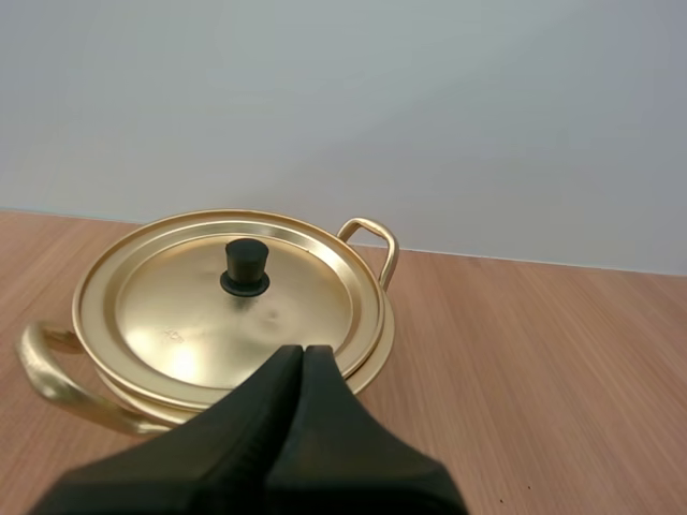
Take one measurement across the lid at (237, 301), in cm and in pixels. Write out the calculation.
True span ≈ 16.2 cm
Endpoints: (79, 336), (370, 272)
Span in pixels = √((370 − 79)² + (336 − 272)²) = 298 px
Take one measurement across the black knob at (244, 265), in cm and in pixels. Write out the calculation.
True span ≈ 3.1 cm
Endpoints: (244, 238), (244, 296)
Span in pixels = 296 − 238 = 58 px
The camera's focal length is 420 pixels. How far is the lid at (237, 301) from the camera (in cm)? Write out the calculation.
Distance = focal length × true span / span in pixels = 420 × 16.2 / 298 = 22.8 cm
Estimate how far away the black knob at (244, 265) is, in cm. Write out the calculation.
Distance = focal length × true span / span in pixels = 420 × 3.1 / 58 = 22.4 cm
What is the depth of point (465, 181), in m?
0.417
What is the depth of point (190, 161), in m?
0.389
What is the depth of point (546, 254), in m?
0.475
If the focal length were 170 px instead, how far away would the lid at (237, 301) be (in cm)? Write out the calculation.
Distance = focal length × true span / span in pixels = 170 × 16.2 / 298 = 9.2 cm
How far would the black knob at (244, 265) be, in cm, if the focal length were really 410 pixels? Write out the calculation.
Distance = focal length × true span / span in pixels = 410 × 3.1 / 58 = 21.9 cm
